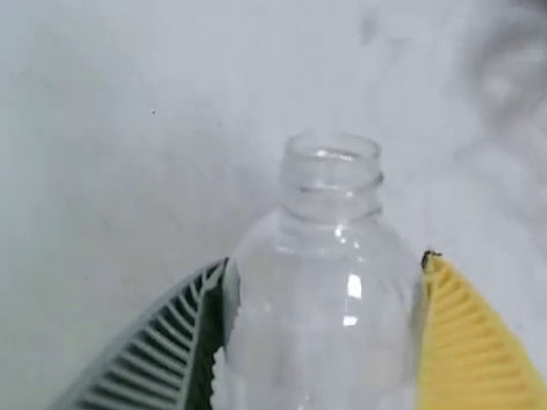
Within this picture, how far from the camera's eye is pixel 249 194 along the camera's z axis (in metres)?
0.191

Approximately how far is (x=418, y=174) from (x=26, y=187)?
15.1cm

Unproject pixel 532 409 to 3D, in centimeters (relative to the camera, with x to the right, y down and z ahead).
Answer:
(4.0, 3.2, 8.2)

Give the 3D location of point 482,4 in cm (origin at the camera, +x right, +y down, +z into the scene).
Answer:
(7.6, -7.3, 18.6)

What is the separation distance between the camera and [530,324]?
0.534 feet

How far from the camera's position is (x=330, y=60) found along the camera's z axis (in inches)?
7.64

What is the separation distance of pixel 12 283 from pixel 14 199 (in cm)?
3.3

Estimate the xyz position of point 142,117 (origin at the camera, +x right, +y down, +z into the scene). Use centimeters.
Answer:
(-5.1, -3.4, 20.6)

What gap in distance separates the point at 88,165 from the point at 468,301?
0.154 meters

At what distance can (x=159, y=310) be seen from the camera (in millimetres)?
106

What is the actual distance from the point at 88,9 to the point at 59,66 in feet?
0.089

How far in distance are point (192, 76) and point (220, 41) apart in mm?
18

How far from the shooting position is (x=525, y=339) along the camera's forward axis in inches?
6.39

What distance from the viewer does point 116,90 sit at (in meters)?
0.211

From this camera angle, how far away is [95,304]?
0.640 feet

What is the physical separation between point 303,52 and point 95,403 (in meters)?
0.149

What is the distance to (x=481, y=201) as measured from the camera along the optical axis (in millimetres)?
173

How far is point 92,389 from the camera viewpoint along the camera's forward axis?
0.286 feet
